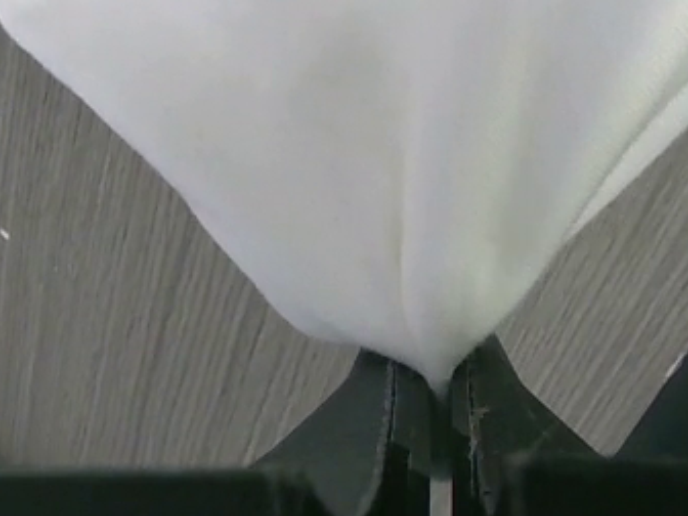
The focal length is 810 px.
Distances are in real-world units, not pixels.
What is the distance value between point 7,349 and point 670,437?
0.774 feet

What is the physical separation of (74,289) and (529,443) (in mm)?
225

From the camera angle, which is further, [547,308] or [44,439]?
[44,439]

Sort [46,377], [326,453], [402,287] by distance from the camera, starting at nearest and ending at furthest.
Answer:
[326,453] → [402,287] → [46,377]

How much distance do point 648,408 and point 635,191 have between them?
0.083 m

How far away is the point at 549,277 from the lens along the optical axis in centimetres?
24.3

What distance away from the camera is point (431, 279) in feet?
0.447

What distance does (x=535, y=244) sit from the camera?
14.2cm

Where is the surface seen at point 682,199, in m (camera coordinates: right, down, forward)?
(0.098, -0.017, 0.221)

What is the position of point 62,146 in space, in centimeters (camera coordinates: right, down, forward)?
(-8.3, -3.4, 25.2)

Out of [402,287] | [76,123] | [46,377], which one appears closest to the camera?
[402,287]

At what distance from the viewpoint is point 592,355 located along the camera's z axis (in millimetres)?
254

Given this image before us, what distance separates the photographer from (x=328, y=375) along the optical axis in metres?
0.279

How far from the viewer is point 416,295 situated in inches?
5.36

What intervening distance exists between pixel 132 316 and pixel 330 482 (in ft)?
0.721

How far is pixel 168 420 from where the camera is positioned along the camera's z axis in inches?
11.93

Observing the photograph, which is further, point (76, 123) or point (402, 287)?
point (76, 123)

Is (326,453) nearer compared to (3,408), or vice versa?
(326,453)

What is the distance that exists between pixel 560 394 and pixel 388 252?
142mm

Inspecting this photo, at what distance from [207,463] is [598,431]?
0.144 metres

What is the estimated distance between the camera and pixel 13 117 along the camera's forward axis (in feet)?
0.823

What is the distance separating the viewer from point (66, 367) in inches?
11.76

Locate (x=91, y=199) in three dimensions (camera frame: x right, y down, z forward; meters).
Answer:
(-0.077, -0.018, 0.260)
